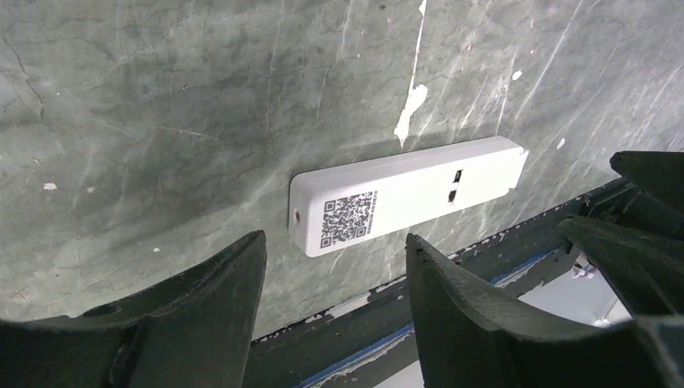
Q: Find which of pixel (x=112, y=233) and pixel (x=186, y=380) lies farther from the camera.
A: pixel (x=112, y=233)
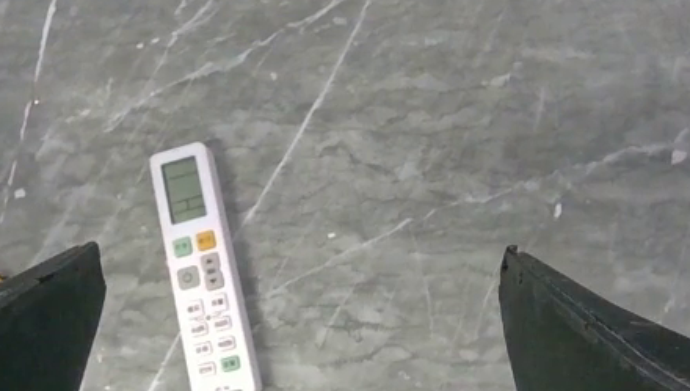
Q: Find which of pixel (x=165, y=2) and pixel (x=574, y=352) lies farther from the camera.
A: pixel (x=165, y=2)
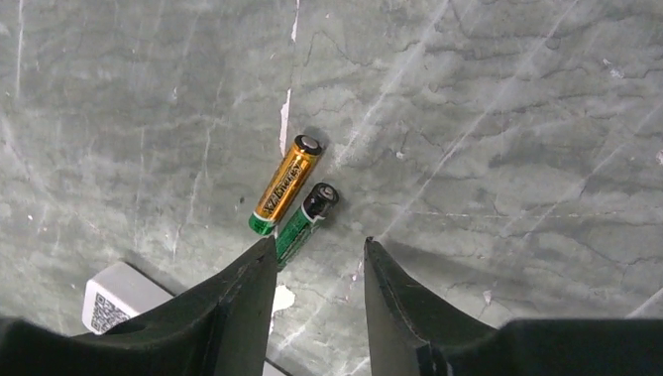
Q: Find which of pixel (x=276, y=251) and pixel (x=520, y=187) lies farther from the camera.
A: pixel (x=276, y=251)
